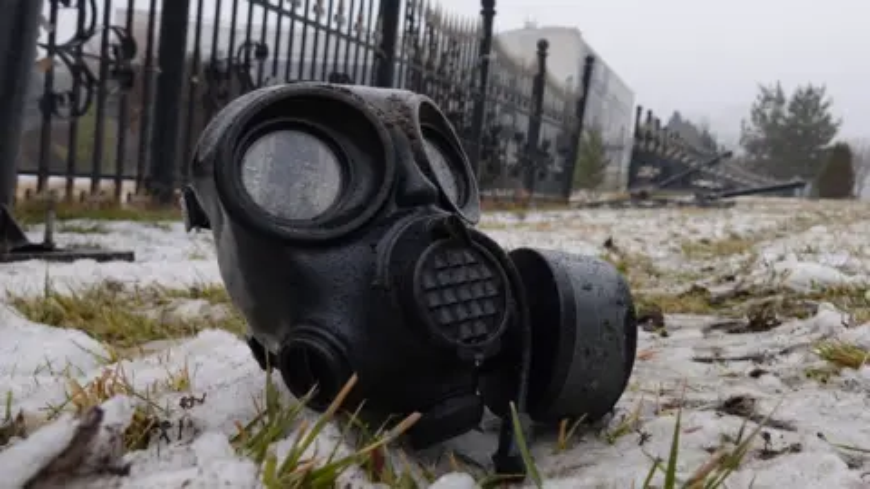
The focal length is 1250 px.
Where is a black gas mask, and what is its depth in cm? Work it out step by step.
Location: (397, 268)
Endpoints: (202, 134), (608, 410)
Size in the image = sqrt((608 - 202)^2 + (410 - 134)^2) = 491 px
Physical size: about 27.7 cm
Depth = focal length * physical size / size in the image = 1250 * 27.7 / 491 = 70.5 cm
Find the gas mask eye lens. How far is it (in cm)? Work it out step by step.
Location: (292, 174)
Endpoints: (243, 158), (341, 189)
Size in the image = sqrt((341 - 243)^2 + (189 - 158)^2) = 103 px
Physical size: about 5.9 cm
Depth = focal length * physical size / size in the image = 1250 * 5.9 / 103 = 71.6 cm
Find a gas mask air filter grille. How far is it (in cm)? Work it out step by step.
Location: (461, 294)
Endpoints: (439, 241), (484, 345)
Size in the image = sqrt((484 - 439)^2 + (345 - 241)^2) = 113 px
Physical size: about 6.3 cm
Depth = focal length * physical size / size in the image = 1250 * 6.3 / 113 = 69.7 cm
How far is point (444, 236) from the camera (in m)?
0.705
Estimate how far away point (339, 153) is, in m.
0.730
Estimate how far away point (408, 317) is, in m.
0.682
